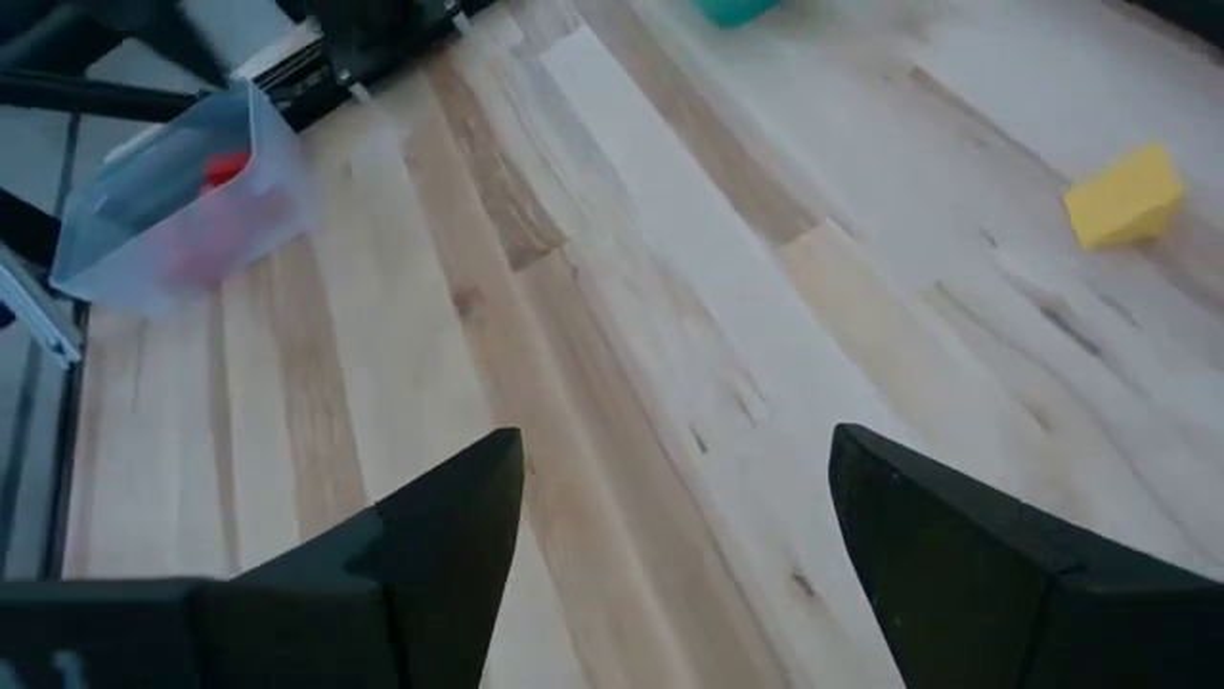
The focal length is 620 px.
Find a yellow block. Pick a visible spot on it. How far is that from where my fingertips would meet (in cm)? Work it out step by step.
Where the fingertips would meet: pixel (679, 454), depth ≈ 10.9 cm
Yellow block: pixel (1123, 203), depth ≈ 26.3 cm
Ahead = object depth - fingertip depth = 26.3 - 10.9 = 15.4 cm
Right of the fingertips ≈ 20.5 cm
Down from the fingertips ≈ -8.0 cm
Total distance = √(ahead² + right² + down²) = √(15.4² + 20.5² + (-8.0)²) = 26.9 cm
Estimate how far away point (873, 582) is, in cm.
9.1
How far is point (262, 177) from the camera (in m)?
0.447
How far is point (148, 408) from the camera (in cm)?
45.9
